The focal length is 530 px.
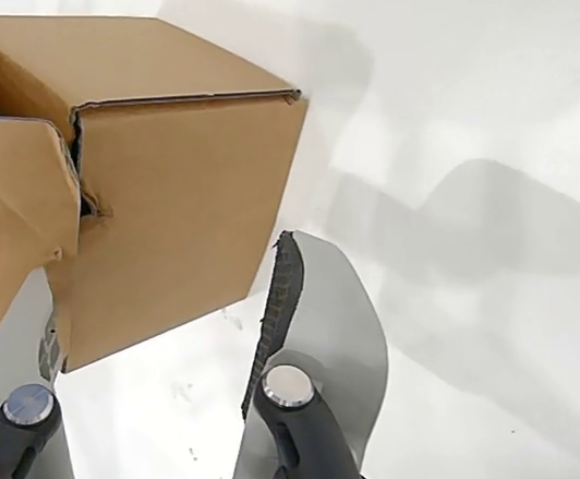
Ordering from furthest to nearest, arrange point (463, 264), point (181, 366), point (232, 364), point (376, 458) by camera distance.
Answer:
point (181, 366) → point (232, 364) → point (376, 458) → point (463, 264)

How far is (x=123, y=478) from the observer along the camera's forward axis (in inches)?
12.72

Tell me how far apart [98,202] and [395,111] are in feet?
0.270

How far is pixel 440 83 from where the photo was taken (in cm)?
14.0

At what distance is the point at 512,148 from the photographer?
0.437 feet

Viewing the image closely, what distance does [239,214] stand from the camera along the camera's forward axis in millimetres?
160

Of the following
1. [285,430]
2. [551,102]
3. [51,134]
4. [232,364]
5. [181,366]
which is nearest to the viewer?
[285,430]

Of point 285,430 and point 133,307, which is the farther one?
point 133,307

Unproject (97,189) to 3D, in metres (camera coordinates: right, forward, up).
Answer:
(-0.045, 0.116, 0.011)

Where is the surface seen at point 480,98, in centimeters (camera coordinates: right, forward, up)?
(4.4, 13.5, 3.3)

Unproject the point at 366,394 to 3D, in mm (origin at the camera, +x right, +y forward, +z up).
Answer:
(12, 90, -26)

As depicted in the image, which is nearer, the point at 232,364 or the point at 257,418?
the point at 257,418

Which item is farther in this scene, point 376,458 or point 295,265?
point 376,458

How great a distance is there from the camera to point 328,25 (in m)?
0.155

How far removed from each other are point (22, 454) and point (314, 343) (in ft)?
0.167

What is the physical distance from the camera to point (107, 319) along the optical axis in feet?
0.456

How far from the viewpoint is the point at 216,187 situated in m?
0.146

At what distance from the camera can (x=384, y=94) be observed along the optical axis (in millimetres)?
149

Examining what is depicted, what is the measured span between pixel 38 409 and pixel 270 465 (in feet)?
0.127

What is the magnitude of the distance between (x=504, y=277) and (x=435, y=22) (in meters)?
0.065

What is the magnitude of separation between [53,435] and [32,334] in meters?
0.024

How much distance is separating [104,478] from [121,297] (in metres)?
0.272

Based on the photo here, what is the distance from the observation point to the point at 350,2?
0.149 meters
